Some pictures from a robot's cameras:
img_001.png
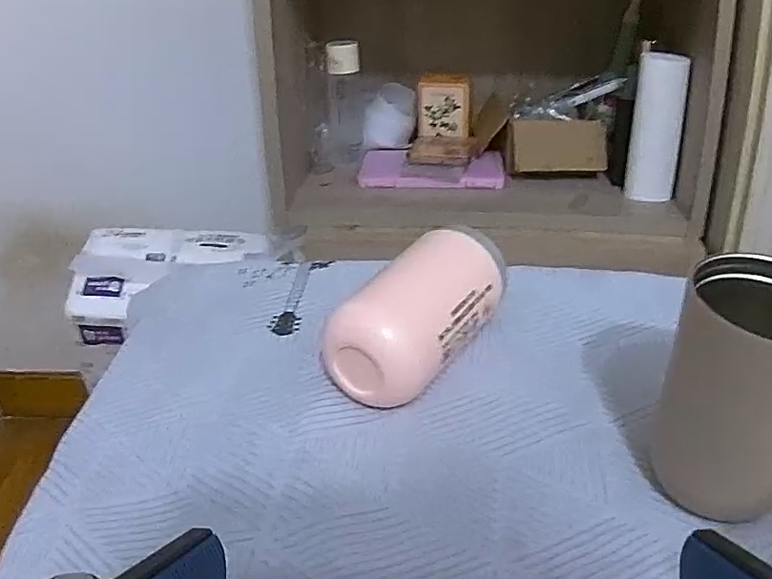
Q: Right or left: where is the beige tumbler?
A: right
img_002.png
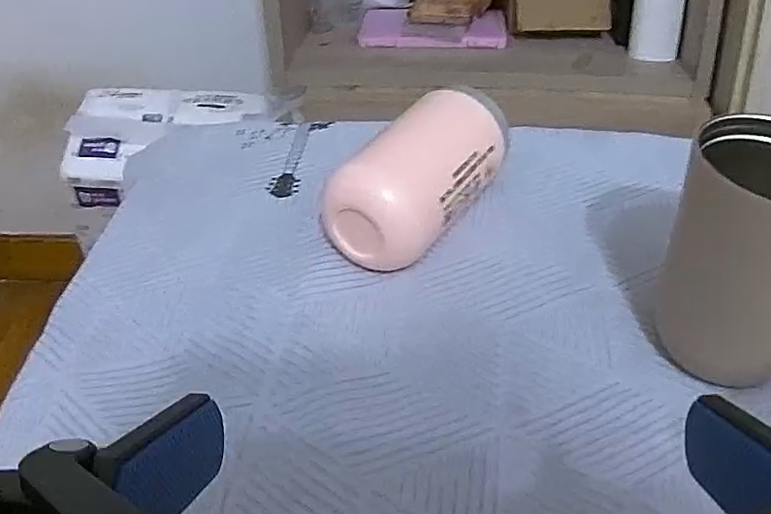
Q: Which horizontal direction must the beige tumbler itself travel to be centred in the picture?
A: left
